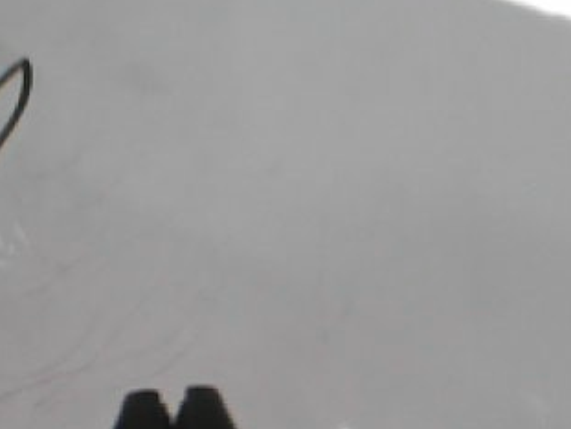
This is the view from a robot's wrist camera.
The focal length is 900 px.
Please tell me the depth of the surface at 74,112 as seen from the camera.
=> 11.1 inches
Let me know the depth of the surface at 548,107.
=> 10.0 inches
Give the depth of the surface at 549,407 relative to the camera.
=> 9.3 inches
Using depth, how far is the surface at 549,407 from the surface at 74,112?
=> 6.4 inches
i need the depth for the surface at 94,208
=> 10.8 inches
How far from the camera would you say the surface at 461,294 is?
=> 9.7 inches
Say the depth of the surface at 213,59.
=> 10.9 inches
